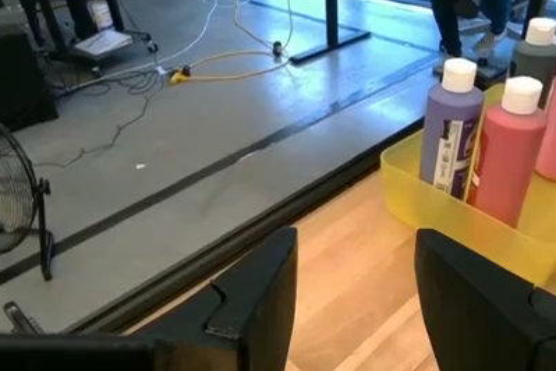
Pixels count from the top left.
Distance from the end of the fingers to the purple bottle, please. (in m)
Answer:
Approximately 0.318m.
